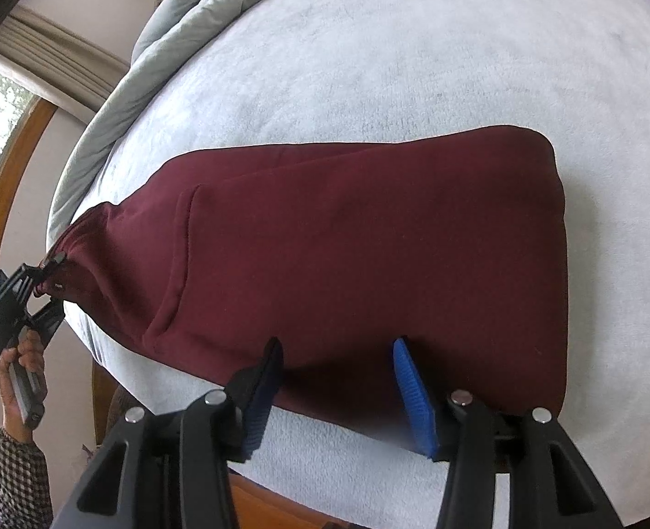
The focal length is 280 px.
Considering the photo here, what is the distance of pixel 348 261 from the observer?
142 millimetres

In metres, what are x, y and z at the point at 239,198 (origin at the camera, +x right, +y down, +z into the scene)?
(-0.058, -0.045, 0.182)

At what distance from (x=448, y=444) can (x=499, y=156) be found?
12.6 cm

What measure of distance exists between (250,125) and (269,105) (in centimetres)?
3.1

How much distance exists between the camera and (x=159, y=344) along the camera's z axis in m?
0.204

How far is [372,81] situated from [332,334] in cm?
22.6

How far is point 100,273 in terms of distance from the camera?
0.868ft

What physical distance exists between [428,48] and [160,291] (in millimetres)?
340

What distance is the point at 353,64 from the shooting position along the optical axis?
244mm

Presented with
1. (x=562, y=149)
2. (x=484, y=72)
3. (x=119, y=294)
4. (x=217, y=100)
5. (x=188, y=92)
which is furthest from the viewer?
(x=188, y=92)

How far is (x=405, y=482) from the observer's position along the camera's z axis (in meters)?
0.123

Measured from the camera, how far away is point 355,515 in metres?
0.126

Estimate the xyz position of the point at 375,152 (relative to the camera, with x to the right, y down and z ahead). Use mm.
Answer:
(27, -62, 147)

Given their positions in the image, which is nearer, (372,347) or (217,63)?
(372,347)

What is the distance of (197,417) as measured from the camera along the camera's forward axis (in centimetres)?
6.6

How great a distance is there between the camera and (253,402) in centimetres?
7.9

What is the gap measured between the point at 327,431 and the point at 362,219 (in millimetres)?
127

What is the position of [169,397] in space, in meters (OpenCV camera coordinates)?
(-0.157, 0.129, 0.228)

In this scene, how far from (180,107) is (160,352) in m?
0.458

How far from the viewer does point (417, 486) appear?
119 mm

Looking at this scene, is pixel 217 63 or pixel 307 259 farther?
pixel 217 63

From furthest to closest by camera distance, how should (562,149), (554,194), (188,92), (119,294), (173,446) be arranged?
(188,92) → (119,294) → (562,149) → (554,194) → (173,446)

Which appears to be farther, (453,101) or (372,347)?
(453,101)
